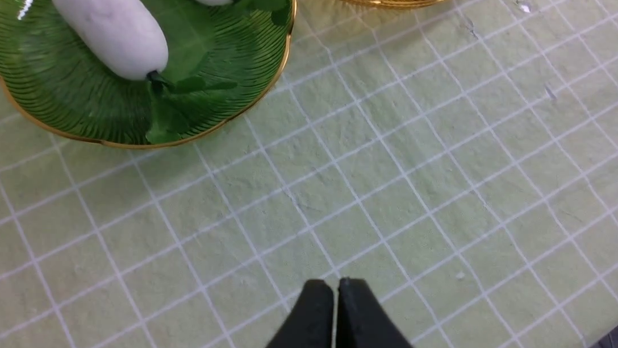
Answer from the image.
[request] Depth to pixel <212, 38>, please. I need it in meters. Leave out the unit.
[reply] 0.469
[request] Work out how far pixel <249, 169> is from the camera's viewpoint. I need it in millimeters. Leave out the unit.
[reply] 428
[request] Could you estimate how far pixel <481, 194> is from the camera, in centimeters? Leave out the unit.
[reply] 44.1
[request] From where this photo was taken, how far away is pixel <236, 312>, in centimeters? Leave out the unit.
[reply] 38.8
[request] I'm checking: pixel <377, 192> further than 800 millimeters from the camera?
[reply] No.
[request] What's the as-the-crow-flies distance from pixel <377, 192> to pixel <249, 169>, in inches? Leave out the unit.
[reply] 4.3
